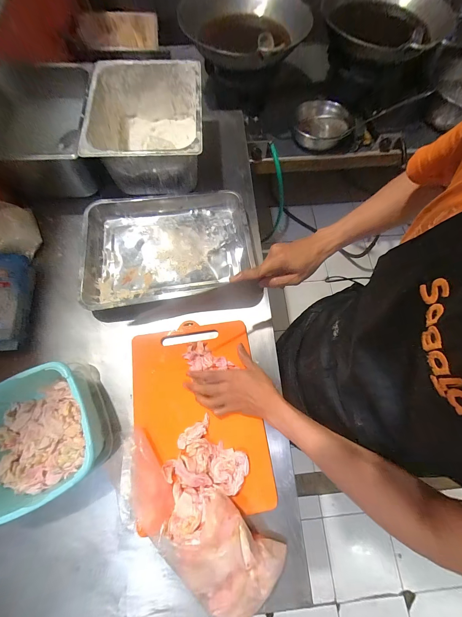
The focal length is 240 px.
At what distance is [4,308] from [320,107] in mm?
1299

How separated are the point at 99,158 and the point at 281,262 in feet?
1.516

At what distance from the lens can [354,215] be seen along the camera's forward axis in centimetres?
41.1

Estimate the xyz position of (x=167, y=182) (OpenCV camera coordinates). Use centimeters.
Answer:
(-16.5, -32.5, 61.9)

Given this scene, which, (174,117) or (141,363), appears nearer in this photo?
(141,363)

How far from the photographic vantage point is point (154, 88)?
2.181 feet

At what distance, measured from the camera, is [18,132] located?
78.5 cm

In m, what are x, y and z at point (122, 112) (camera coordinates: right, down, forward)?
(-0.314, -0.566, 0.695)

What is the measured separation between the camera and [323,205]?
5.840 ft

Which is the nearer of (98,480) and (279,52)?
(98,480)

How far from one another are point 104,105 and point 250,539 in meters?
0.996

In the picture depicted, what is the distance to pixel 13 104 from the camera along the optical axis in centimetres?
70.4

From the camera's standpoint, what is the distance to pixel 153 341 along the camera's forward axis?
0.519 meters

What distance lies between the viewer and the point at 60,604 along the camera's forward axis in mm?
386

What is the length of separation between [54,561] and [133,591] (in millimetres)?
143

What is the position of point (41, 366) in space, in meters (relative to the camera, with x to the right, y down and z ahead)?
(-0.327, 0.100, 0.413)

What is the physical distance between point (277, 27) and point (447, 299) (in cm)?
144.6

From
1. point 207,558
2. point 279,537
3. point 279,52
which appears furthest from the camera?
point 279,52

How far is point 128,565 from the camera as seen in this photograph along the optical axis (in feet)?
1.331

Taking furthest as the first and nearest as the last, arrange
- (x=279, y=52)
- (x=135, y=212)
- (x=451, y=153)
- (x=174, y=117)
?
(x=279, y=52)
(x=174, y=117)
(x=135, y=212)
(x=451, y=153)

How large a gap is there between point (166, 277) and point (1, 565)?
576 millimetres

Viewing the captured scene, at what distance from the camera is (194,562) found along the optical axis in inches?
14.00
